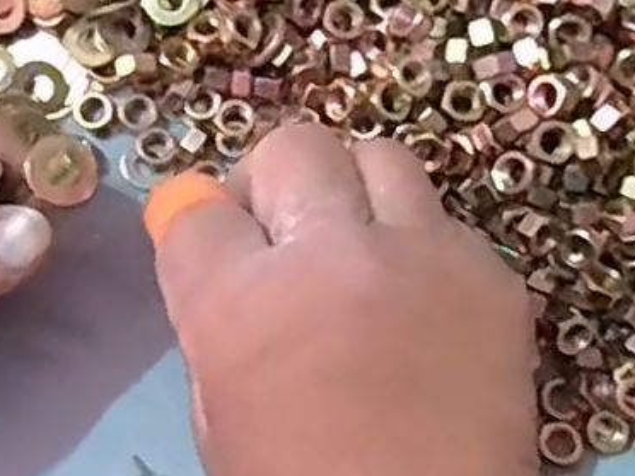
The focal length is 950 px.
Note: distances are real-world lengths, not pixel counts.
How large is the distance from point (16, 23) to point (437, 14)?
12.6 cm

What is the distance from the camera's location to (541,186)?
0.276 meters

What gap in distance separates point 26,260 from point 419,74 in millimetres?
124

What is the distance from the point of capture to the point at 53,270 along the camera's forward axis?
0.280 m

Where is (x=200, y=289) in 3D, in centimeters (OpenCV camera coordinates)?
(-2.7, 1.2, 21.5)

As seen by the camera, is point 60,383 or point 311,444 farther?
point 60,383

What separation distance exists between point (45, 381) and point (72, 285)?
0.099 ft

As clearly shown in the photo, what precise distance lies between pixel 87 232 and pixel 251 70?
0.069 meters

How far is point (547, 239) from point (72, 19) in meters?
0.153

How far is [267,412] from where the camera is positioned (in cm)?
20.6

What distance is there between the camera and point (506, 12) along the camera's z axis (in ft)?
0.908

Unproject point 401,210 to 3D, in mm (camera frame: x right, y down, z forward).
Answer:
(20, -7, 232)

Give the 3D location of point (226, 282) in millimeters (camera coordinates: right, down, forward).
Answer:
(-21, 10, 213)

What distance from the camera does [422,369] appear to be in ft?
0.694

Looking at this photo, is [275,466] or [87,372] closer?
[275,466]

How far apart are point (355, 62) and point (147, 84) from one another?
6.3cm

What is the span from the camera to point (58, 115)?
0.935ft

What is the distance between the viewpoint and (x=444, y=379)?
0.213 metres

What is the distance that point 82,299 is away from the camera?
0.282m

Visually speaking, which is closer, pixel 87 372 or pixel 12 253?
pixel 12 253

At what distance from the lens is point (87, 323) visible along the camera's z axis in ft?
0.927
